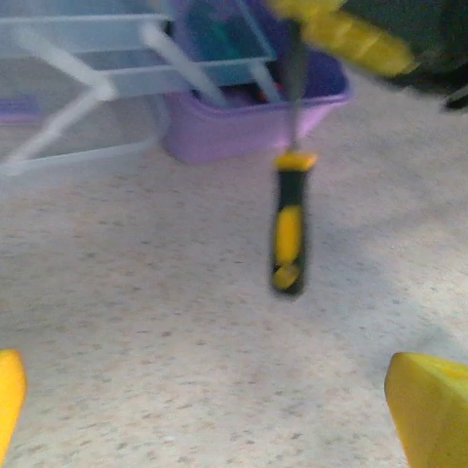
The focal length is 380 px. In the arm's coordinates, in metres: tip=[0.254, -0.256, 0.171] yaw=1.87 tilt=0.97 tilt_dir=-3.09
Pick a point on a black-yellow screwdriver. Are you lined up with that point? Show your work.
Black-yellow screwdriver: pixel (289, 275)
Going straight down, the gripper lands at: (116, 399)
Error right in the picture ≈ 0.049 m
Error up in the picture ≈ 0.043 m
Picture right, in the arm's axes = (cos(yaw), sin(yaw)) = (cos(1.87), sin(1.87)) = (-0.295, 0.956)
Picture up, in the arm's axes = (-sin(yaw), cos(yaw)) = (-0.956, -0.295)
Move = error right * picture right + error up * picture up = 0.049 * (-0.295, 0.956) + 0.043 * (-0.956, -0.295) = (-0.056, 0.034) m
New position = tip + move = (0.254, -0.256) + (-0.056, 0.034) = (0.198, -0.222) m
Length of the move = sqrt((-0.056)^2 + 0.034^2) = 0.066 m
Lined up (within 0.02 m)? 0.066 >= 0.02, so no
